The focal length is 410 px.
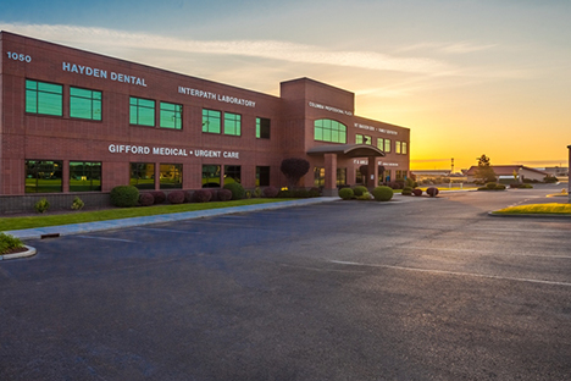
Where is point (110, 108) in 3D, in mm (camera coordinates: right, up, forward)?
(-11461, 5412, 27207)

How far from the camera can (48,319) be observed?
613 cm

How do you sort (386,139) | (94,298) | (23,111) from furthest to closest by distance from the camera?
(386,139) → (23,111) → (94,298)

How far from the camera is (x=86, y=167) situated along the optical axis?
26.0 metres

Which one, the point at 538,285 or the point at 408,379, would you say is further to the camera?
the point at 538,285

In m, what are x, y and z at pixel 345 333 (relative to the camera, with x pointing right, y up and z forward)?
(0.78, -1.84, 5.34)

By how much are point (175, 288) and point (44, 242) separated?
8.54 metres

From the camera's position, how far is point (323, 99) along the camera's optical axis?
42540 millimetres

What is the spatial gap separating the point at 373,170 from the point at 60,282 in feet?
131

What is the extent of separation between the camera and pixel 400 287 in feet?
24.9

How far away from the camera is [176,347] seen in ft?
16.4

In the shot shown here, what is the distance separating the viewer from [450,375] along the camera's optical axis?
4.20 metres

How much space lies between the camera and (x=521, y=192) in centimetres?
5432

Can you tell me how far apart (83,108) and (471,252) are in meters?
24.0

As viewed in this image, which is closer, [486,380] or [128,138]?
[486,380]

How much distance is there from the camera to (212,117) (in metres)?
34.2

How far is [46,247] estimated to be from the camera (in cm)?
1282

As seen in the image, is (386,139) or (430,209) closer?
(430,209)

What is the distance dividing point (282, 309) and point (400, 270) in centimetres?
367

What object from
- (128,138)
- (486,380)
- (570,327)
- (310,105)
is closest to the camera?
(486,380)

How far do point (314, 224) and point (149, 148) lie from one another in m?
16.1

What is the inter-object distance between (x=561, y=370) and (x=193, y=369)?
12.5 ft

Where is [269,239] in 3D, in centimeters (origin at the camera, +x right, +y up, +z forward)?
(-54, -163, 1373)
